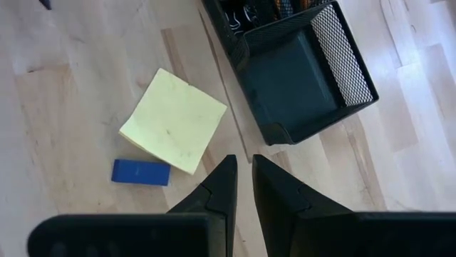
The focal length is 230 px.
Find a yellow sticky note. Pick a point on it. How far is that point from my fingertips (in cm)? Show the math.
Where the fingertips would meet: pixel (248, 166), depth: about 10.9 cm
Yellow sticky note: pixel (173, 119), depth: about 22.2 cm
Ahead = object depth - fingertip depth = 22.2 - 10.9 = 11.3 cm
Right of the fingertips: about -6.1 cm
Down from the fingertips: about -2.6 cm
Straight-line distance = sqrt(ahead^2 + right^2 + down^2) = sqrt(11.3^2 + (-6.1)^2 + (-2.6)^2) = 13.1 cm
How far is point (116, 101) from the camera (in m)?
0.21
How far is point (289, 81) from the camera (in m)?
0.25
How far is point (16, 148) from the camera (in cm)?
19.5
